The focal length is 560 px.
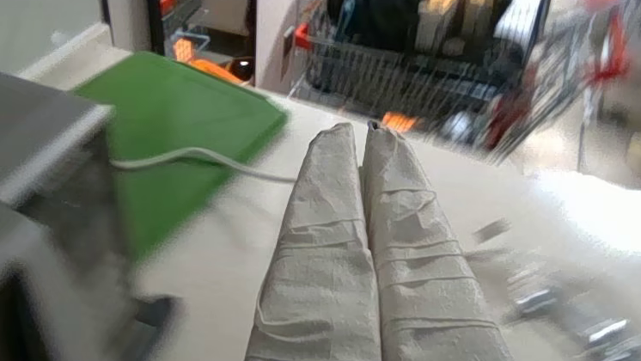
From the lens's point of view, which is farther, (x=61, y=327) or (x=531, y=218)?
(x=531, y=218)

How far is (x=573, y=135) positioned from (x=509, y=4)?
1.328 m

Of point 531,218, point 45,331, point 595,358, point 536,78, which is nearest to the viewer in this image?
point 45,331

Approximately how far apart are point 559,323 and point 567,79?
702mm

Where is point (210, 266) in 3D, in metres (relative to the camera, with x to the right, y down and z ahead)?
(-0.124, 0.097, 0.622)

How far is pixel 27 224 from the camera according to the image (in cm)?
27.8

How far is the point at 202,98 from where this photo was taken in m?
0.842

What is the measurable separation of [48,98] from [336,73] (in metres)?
1.007

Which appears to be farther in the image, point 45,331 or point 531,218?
point 531,218

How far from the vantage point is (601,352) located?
59.0 cm

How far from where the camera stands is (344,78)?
1.320 meters

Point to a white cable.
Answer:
(192, 152)

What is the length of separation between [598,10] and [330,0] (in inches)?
23.43

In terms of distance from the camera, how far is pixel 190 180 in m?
0.708

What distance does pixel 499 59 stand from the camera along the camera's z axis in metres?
1.147

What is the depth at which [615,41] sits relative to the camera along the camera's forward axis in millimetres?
1159

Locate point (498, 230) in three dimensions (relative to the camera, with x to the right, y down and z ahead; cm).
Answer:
(22.4, 6.3, 71.0)

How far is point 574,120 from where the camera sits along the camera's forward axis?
2.381 m
